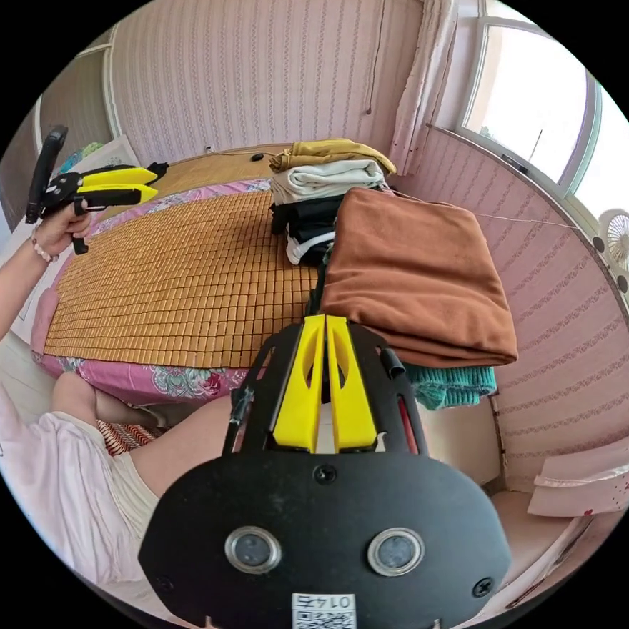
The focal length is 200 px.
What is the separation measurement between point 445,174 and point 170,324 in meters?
1.672

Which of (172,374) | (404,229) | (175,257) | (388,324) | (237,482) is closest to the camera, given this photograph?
(237,482)

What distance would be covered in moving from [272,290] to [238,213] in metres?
0.434

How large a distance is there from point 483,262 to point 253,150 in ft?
5.623

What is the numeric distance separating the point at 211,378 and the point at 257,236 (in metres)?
0.453

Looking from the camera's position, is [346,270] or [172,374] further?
[172,374]

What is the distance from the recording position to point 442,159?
3.191 ft

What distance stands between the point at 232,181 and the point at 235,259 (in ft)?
2.137

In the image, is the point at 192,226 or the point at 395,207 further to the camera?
the point at 192,226

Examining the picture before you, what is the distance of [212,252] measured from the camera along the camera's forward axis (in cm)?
58.7

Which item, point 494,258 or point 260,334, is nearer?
point 260,334

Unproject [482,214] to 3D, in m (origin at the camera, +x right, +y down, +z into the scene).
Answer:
(0.904, -0.552, 0.775)

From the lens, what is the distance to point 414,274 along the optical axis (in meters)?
0.223

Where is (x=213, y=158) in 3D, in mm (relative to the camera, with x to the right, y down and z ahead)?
(-799, -1196, 1176)

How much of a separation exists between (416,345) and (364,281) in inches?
3.38

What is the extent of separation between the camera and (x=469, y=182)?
31.82 inches

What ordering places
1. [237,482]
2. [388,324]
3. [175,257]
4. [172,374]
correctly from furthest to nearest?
[175,257]
[172,374]
[388,324]
[237,482]

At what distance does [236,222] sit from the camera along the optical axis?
67.1cm

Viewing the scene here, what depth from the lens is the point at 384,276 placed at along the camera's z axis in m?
0.214

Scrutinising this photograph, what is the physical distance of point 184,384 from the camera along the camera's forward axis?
15.49 inches

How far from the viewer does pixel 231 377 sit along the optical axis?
39.7 cm

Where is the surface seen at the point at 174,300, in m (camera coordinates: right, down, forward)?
(-0.394, -0.040, 0.489)

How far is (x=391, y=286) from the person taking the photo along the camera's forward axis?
0.679ft
